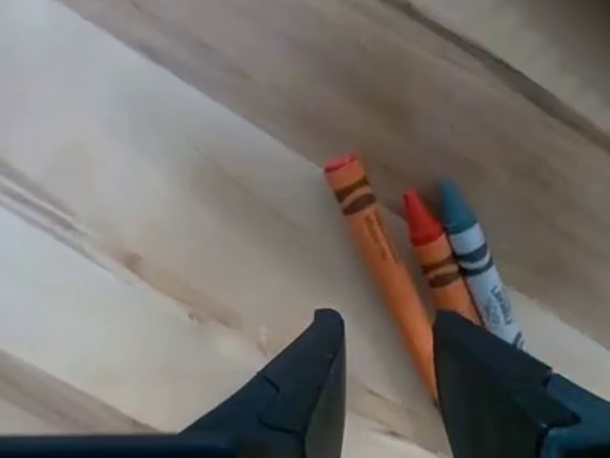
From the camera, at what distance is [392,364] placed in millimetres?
132

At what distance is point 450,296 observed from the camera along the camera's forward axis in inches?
4.70

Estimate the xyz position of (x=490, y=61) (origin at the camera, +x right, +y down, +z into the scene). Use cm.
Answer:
(4.3, -3.9, 11.3)

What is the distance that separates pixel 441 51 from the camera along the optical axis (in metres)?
0.113

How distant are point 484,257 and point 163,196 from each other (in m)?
0.080

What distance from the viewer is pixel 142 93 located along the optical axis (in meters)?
0.122

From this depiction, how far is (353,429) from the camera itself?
0.451ft

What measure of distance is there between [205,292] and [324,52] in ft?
0.219

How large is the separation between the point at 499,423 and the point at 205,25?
4.03 inches

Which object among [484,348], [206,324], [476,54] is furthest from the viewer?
[206,324]

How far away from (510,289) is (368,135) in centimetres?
5.4

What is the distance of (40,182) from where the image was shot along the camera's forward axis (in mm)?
129

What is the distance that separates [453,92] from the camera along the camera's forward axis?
4.53 inches

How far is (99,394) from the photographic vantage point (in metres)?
0.141

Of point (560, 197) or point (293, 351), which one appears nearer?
point (293, 351)

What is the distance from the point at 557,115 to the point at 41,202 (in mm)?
128

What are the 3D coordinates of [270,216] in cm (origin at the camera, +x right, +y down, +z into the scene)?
(-0.8, -0.3, 12.6)

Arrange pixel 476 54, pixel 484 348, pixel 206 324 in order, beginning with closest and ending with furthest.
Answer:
pixel 484 348, pixel 476 54, pixel 206 324

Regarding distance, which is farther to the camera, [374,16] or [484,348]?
[374,16]

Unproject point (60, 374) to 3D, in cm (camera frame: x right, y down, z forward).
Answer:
(-6.7, 4.0, 14.1)

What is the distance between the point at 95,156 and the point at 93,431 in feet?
0.255

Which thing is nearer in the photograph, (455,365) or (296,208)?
(455,365)

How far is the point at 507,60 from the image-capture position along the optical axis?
4.42 inches
